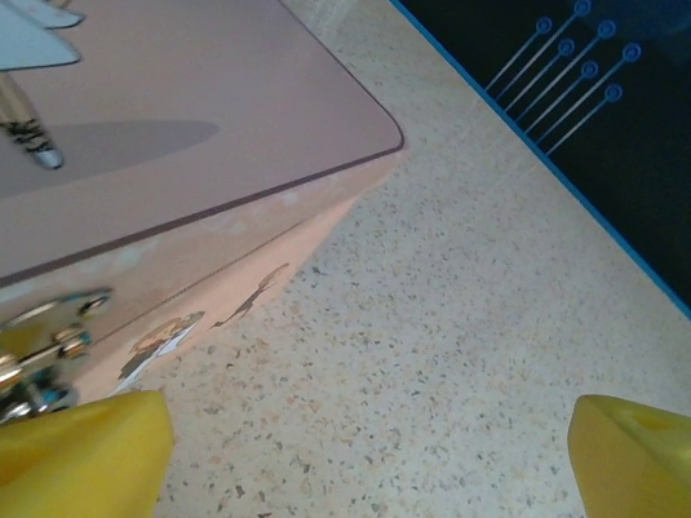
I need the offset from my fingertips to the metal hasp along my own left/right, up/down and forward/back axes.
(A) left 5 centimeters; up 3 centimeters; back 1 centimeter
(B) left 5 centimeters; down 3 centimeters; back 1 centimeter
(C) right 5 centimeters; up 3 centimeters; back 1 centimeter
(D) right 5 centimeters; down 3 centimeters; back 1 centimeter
(A) left 5 centimeters; up 3 centimeters; back 1 centimeter
